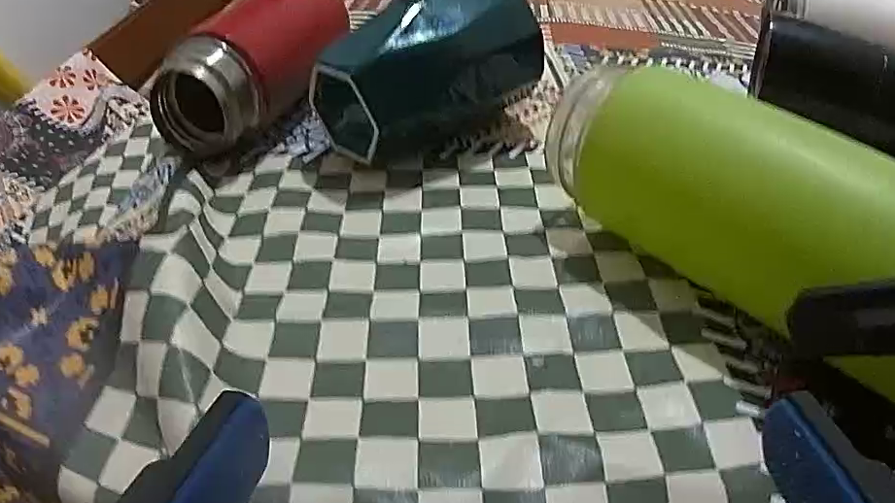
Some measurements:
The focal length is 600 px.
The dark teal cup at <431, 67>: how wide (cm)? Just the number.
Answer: 6.1
